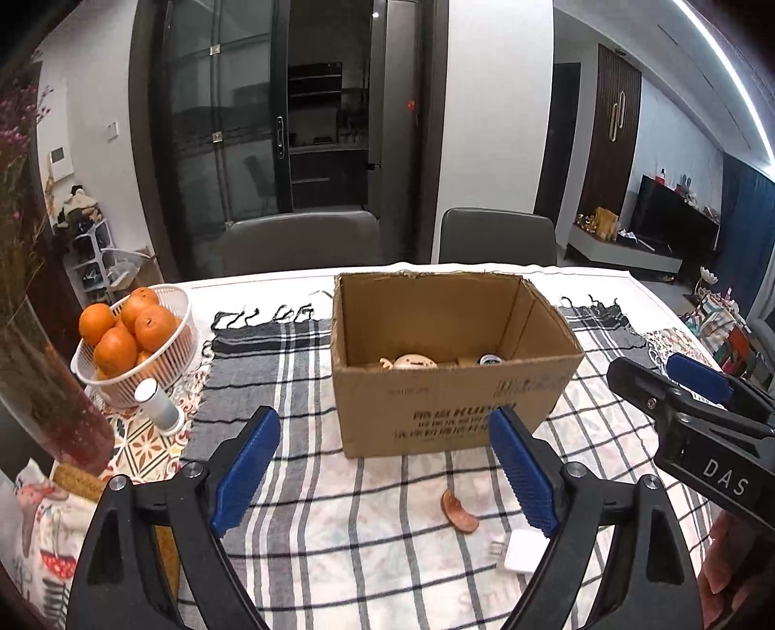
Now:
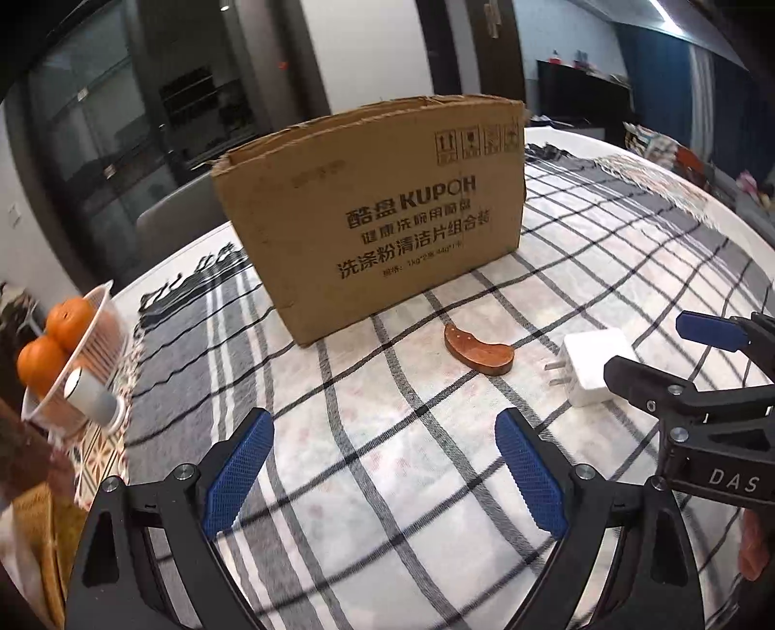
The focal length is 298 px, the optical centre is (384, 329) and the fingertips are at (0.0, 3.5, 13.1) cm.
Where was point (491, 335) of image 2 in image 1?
[473, 505]
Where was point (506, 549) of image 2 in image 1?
[417, 626]
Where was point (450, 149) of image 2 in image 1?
[507, 389]
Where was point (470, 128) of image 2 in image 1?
[529, 377]
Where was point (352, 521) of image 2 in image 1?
[340, 579]
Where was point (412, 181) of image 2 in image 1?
[469, 402]
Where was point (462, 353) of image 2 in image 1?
[448, 512]
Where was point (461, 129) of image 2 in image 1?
[522, 377]
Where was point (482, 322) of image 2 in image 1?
[472, 492]
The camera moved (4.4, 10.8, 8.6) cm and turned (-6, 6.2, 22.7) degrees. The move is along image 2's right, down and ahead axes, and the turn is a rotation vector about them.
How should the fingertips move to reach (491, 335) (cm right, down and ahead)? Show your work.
Same point in image 1: (473, 505)
Lens distortion: too large to triangulate
Depth by eye ≈ 21.1 cm
Right of the camera ≈ 8.0 cm
Down from the camera ≈ 0.5 cm
Offset = (right, down, depth) - fingertips = (8.0, 0.5, 21.1) - (0.0, 3.5, 13.1) = (8.0, -3.0, 8.0) cm
Would closing now pinch that exact spot? no
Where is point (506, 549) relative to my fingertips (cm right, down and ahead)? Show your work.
Same point in image 1: (417, 626)
Lens distortion: too large to triangulate
Depth by eye ≈ 11.5 cm
Right of the camera ≈ 6.4 cm
Down from the camera ≈ 11.5 cm
Offset = (right, down, depth) - fingertips = (6.4, 11.5, 11.5) - (0.0, 3.5, 13.1) = (6.4, 8.0, -1.6) cm
Would closing now pinch that exact spot? no
